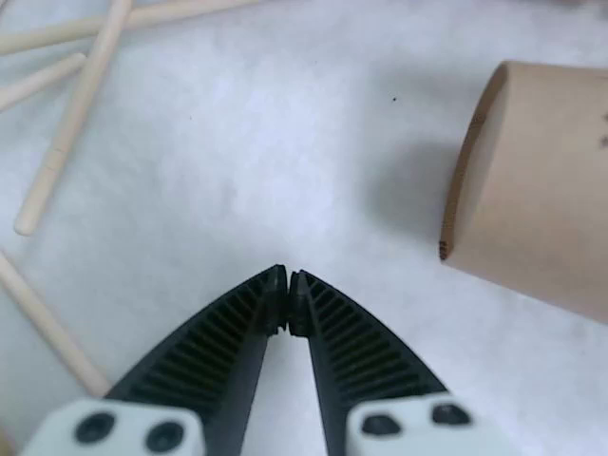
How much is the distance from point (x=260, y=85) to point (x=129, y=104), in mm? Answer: 53mm
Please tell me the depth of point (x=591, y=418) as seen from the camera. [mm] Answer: 152mm
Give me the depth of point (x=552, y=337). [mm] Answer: 156mm
